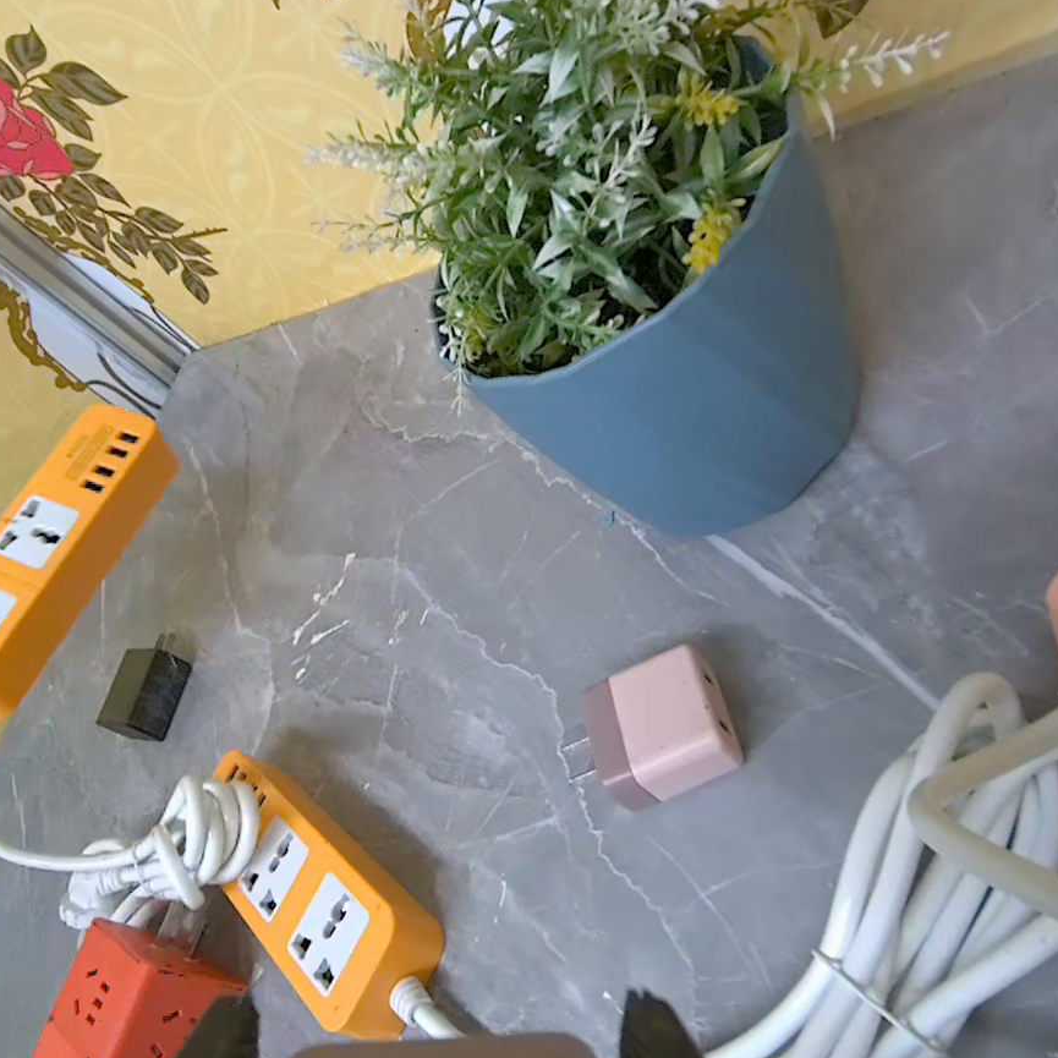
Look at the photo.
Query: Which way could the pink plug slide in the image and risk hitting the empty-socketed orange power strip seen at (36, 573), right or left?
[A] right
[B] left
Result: B
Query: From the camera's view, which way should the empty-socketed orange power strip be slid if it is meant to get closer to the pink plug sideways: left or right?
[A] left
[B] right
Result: B
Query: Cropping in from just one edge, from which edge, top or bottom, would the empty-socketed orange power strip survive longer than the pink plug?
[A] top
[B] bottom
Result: B
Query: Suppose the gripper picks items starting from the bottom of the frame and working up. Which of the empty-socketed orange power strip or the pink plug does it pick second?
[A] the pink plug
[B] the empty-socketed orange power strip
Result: B
